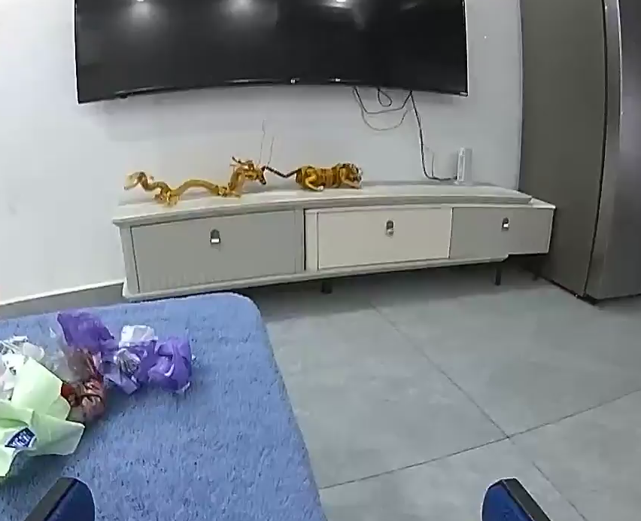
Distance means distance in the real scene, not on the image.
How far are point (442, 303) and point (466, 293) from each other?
180 mm

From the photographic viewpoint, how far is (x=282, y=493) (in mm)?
253

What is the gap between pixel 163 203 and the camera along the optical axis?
5.069 ft

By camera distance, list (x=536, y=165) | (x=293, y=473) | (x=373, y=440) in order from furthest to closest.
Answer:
(x=536, y=165) → (x=373, y=440) → (x=293, y=473)

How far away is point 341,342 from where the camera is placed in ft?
4.728

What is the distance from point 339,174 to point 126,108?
0.843 meters

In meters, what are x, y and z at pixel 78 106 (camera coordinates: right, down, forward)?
(-0.870, -0.614, 1.491)

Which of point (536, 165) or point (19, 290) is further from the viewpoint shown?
point (536, 165)

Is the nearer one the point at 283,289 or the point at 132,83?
the point at 132,83

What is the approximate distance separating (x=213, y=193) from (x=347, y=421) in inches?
38.67

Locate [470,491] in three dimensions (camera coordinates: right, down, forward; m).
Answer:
(0.318, 0.457, 0.827)

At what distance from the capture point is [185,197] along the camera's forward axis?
5.300ft

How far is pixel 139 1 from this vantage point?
1.390 m

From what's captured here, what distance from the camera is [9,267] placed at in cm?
155.5

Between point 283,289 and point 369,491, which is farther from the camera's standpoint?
point 283,289

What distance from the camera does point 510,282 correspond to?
202.0 centimetres

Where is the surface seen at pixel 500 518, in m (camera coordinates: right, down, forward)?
(0.045, 0.059, 0.092)

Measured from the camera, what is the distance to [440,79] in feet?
6.061

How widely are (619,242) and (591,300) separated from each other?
301 millimetres

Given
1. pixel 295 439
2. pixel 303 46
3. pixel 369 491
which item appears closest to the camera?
pixel 295 439

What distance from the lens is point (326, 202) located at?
162.0cm

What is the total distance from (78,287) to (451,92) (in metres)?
1.753

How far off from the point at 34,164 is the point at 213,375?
1558 millimetres
